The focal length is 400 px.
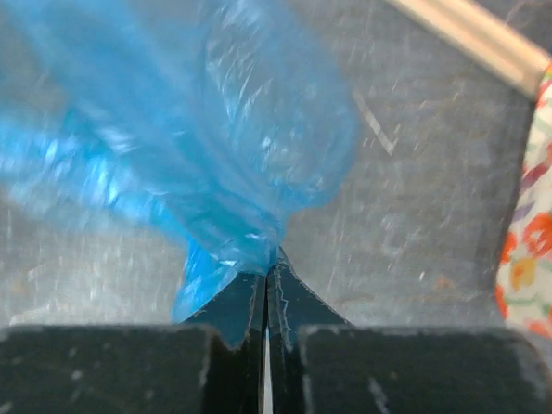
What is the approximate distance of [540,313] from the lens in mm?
300

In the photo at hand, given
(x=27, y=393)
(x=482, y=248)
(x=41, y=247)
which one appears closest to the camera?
(x=27, y=393)

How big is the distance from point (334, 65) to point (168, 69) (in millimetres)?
156

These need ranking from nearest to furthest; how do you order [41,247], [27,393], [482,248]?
1. [27,393]
2. [41,247]
3. [482,248]

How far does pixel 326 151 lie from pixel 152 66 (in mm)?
178

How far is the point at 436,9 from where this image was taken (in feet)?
1.223

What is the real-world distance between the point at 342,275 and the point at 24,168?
30.3 cm

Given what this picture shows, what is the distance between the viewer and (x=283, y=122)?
1.245ft

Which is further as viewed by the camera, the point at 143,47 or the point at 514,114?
the point at 514,114

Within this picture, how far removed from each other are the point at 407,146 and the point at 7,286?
0.386m

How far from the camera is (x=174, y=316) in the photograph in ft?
1.171

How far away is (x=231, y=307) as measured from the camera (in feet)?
0.283

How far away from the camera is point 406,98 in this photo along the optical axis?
0.390 meters

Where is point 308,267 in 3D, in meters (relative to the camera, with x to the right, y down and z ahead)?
(0.030, 0.056, 0.372)

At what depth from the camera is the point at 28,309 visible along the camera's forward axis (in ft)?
1.137

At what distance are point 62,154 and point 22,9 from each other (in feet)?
0.442

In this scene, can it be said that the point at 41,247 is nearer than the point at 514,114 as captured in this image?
Yes

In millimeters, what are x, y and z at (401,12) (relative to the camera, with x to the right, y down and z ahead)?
(123, -191, 394)

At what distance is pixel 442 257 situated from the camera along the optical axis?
0.385m

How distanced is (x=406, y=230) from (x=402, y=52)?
174mm

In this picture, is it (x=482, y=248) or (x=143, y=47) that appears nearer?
(x=143, y=47)

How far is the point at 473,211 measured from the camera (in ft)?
1.282

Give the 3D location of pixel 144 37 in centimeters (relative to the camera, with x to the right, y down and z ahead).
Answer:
(-12.1, -15.5, 36.6)
